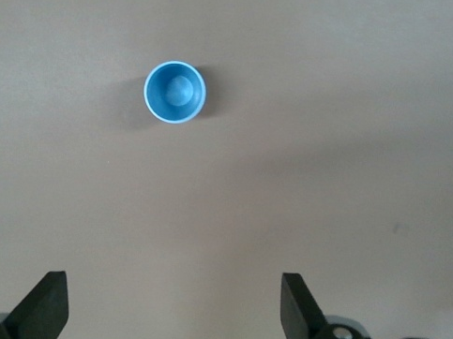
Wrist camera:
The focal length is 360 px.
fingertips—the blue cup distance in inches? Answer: 16.8 inches
